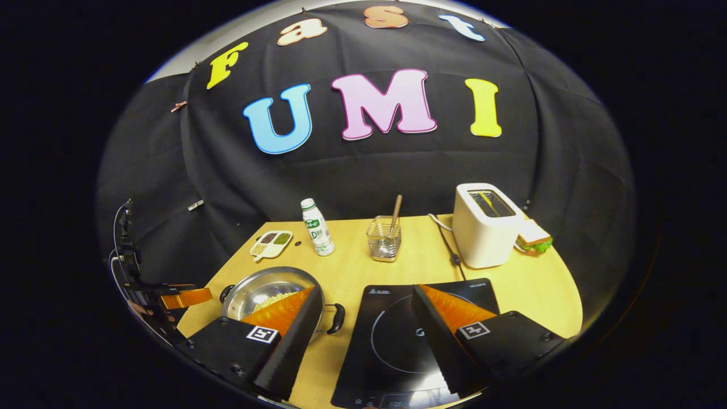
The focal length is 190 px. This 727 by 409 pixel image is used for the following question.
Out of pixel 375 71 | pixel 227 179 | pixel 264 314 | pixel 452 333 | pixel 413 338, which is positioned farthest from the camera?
pixel 227 179

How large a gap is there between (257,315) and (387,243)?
41.2cm

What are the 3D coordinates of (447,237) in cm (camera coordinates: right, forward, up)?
(27.2, 54.4, -10.5)

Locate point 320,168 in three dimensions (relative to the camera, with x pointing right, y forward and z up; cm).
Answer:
(-19.1, 76.7, 19.9)

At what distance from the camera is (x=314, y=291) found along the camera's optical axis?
13.4cm

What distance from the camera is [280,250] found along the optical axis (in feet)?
1.965

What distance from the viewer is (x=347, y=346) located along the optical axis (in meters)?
0.263

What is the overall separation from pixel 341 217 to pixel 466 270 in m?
0.630

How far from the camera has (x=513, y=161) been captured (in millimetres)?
680

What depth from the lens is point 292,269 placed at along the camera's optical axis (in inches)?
16.41

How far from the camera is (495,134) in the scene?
24.85 inches

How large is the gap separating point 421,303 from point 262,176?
2.942ft

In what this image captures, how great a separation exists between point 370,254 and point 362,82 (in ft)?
2.438

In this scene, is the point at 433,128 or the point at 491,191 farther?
the point at 433,128

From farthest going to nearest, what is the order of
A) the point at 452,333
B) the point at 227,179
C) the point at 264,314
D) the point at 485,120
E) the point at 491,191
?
the point at 227,179
the point at 485,120
the point at 491,191
the point at 264,314
the point at 452,333

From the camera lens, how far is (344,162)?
2.461 feet

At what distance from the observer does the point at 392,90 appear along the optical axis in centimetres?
58.3

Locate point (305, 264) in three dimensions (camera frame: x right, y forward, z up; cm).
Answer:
(-18.7, 54.2, -20.1)

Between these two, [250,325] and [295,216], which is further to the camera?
[295,216]

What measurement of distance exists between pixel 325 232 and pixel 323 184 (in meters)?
0.339

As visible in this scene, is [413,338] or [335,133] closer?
[413,338]

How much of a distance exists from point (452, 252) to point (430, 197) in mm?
397

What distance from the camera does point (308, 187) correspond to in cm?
81.2
